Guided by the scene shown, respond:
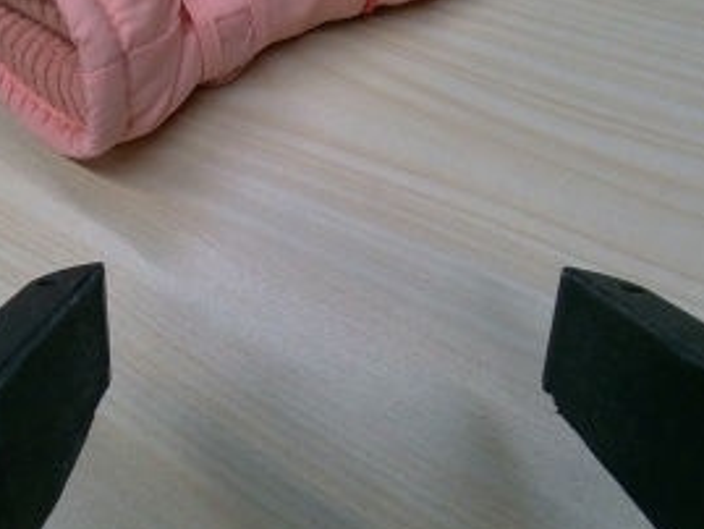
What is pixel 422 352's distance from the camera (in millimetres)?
128

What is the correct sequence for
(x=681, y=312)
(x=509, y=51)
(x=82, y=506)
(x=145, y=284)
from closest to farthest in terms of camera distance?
(x=681, y=312) < (x=82, y=506) < (x=145, y=284) < (x=509, y=51)

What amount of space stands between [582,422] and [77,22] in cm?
11.8

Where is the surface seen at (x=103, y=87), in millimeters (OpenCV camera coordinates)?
(-54, -39, 117)

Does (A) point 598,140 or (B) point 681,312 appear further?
(A) point 598,140

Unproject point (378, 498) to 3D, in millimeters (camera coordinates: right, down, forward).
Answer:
(5, 45, 111)

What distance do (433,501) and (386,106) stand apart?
106 millimetres

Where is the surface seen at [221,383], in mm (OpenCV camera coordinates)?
(-28, 26, 120)

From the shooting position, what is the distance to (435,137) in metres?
0.161

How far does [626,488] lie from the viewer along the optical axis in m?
0.080

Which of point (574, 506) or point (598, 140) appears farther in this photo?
point (598, 140)

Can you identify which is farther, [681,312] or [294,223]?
[294,223]

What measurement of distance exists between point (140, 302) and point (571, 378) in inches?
3.58

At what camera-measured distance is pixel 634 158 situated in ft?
0.526

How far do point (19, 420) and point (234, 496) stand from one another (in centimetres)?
5.7

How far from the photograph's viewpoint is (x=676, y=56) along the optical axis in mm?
182

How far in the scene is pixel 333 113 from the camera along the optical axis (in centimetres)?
16.4

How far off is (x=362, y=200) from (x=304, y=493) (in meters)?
0.072

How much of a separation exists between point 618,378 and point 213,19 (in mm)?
121

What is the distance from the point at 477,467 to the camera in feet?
0.380

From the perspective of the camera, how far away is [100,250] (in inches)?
5.32

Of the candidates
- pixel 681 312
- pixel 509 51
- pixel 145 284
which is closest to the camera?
pixel 681 312

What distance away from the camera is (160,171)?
0.489 ft
